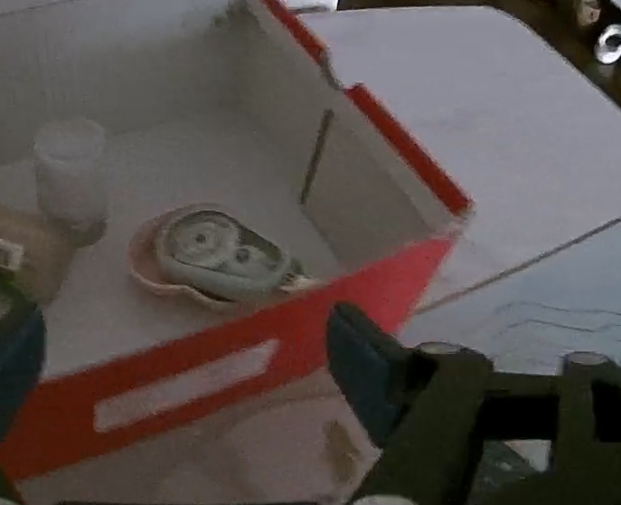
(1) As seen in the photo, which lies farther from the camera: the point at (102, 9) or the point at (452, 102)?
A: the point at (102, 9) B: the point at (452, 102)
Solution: B
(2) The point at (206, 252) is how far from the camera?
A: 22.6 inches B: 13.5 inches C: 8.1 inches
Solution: B
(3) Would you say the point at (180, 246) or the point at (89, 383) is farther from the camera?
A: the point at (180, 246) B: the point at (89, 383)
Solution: A
